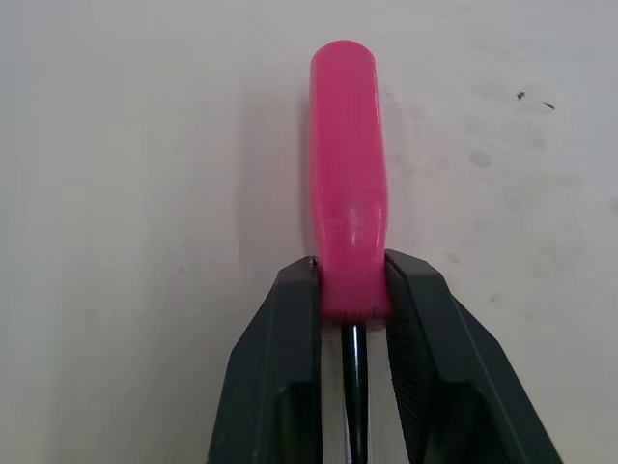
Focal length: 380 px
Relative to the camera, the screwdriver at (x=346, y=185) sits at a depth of 4 in.
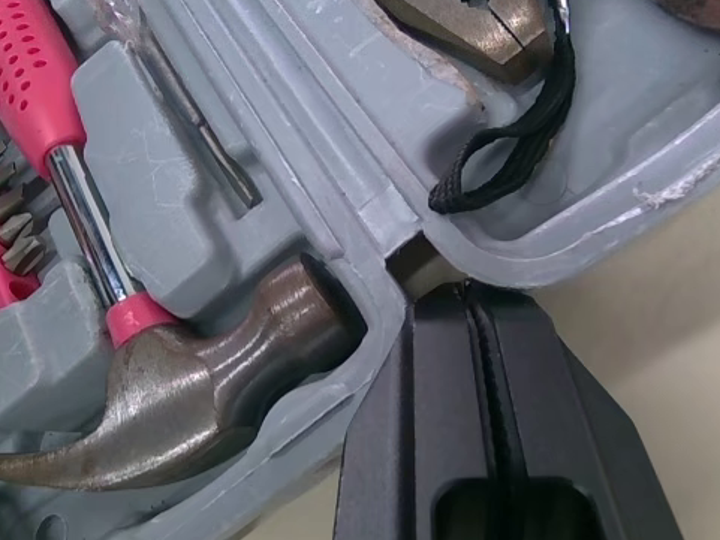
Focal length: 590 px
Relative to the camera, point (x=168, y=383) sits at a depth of 4 in.
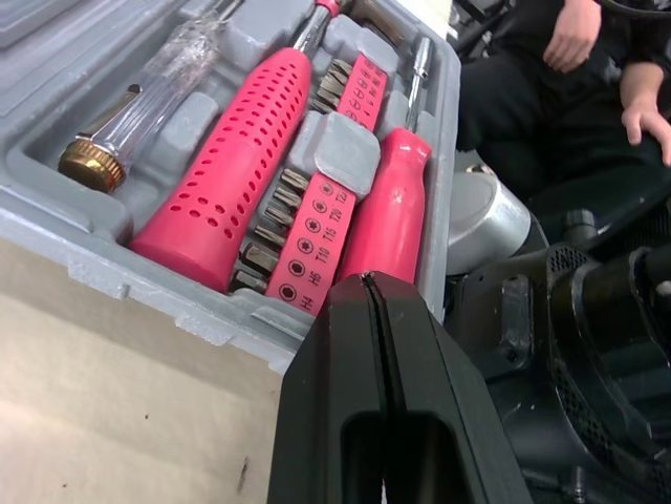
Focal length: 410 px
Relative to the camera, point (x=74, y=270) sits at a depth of 3 in.
